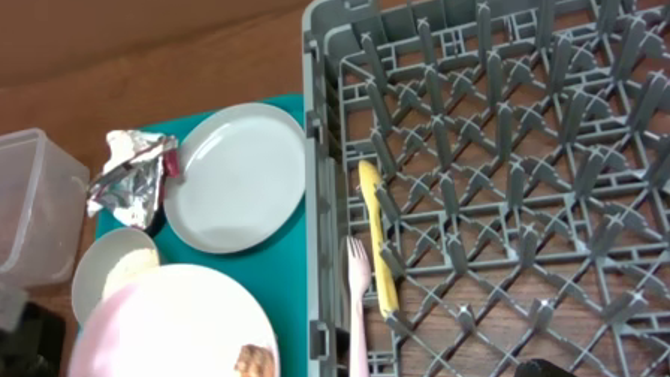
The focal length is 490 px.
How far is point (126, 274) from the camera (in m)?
0.569
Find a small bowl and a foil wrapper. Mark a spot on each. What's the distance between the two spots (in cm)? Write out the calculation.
Small bowl: at (126, 240), depth ≈ 56.6 cm
Foil wrapper: at (126, 192), depth ≈ 58.7 cm
Difference in the image plane ≈ 5.7 cm
Depth difference = 58.7 − 56.6 = 2.1 cm
Straight-line distance = √(difference in the image plane² + depth difference²) = √(5.7² + 2.1²) = 6.1 cm
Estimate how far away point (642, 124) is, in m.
0.401
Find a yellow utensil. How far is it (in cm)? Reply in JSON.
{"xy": [368, 171], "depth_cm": 46.6}
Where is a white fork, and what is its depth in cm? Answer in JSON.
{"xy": [358, 262], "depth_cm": 44.3}
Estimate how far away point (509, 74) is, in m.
0.477
